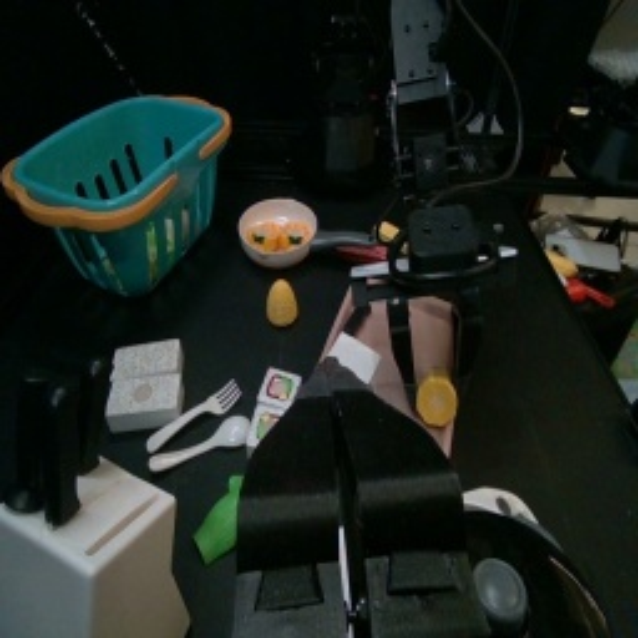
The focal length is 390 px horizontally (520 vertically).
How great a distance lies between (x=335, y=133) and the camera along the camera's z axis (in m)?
0.595

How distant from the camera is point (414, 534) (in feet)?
0.220

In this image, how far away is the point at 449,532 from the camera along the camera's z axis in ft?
0.220

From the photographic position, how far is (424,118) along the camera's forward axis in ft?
1.152

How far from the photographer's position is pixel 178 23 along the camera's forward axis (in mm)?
673

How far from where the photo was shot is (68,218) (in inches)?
14.76

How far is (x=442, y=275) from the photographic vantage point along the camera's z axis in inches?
11.35

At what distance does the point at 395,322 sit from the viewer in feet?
1.062

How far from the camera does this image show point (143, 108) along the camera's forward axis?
0.544m
